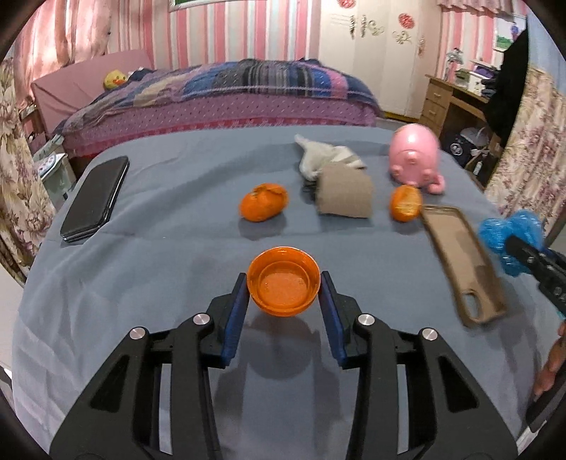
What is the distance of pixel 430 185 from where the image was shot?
0.247 m

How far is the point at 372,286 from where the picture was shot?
0.511 feet

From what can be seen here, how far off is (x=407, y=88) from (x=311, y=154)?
2.808m

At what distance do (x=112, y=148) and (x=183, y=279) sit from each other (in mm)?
344

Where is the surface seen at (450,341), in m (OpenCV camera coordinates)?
(0.132, 0.092, 0.115)

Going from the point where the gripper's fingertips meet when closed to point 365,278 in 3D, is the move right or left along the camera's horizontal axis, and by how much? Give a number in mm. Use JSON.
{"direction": "right", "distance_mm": 66}

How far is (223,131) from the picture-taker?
333 mm

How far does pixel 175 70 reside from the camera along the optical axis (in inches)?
79.18

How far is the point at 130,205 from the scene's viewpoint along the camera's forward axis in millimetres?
197

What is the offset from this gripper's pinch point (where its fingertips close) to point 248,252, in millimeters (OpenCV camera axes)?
(-28, -12, 46)

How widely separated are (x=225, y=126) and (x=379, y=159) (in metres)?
0.938

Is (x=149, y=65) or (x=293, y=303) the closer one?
(x=293, y=303)

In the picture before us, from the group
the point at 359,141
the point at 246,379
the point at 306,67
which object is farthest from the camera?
the point at 306,67

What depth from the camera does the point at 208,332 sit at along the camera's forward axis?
70 millimetres

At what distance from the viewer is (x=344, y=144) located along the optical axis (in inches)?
11.65

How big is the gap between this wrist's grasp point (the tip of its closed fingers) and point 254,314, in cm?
3.3

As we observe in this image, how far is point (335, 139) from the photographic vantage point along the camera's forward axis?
0.314 m

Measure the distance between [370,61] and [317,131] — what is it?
7.932 ft

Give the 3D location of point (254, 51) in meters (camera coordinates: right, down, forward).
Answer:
(-0.368, -2.260, 2.160)

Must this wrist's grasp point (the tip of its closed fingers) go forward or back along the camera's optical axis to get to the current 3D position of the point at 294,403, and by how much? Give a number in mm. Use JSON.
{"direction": "back", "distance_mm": 33}

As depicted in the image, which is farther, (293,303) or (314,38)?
(314,38)

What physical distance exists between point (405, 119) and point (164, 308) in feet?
10.039

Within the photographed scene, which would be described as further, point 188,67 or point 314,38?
point 188,67

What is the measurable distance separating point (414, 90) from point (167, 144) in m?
2.929

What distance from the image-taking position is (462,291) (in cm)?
14.4

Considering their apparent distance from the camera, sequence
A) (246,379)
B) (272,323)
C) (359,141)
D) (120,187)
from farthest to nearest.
(359,141) > (120,187) > (272,323) > (246,379)

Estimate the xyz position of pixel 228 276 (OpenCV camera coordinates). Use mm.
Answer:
(-41, 39, 160)
